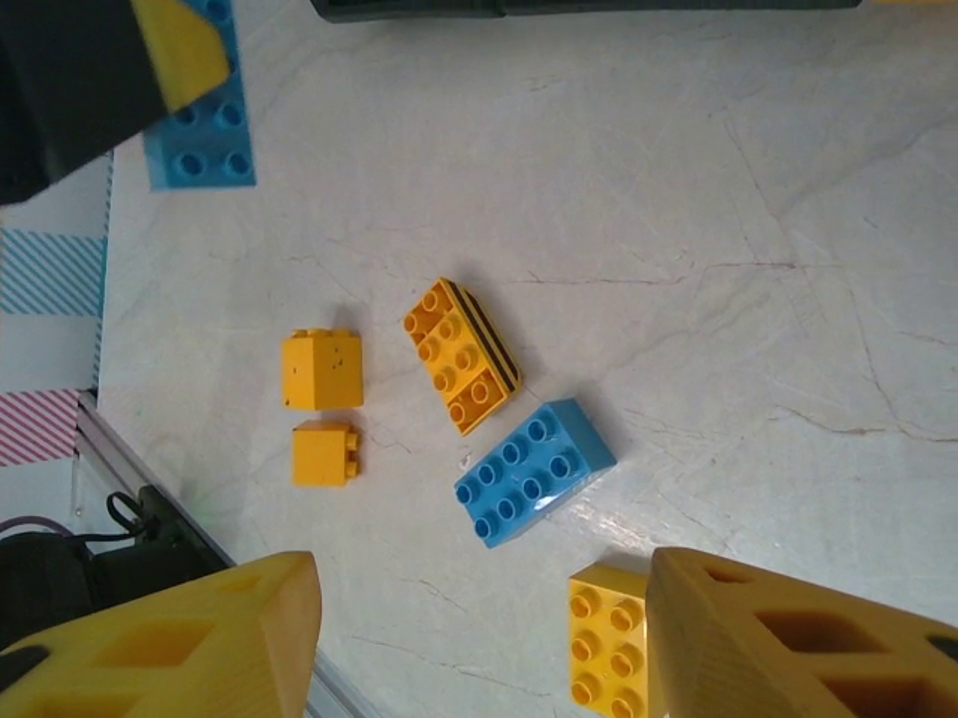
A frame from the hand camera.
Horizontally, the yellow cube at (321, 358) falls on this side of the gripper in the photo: left
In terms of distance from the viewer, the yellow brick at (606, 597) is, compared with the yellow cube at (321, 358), closer.
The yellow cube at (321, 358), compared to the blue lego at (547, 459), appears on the left side in the image.
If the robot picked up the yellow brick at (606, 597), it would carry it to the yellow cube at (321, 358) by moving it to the left in the frame.
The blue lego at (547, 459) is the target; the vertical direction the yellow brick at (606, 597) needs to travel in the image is up.
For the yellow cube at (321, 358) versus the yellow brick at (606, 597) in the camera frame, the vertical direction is up.
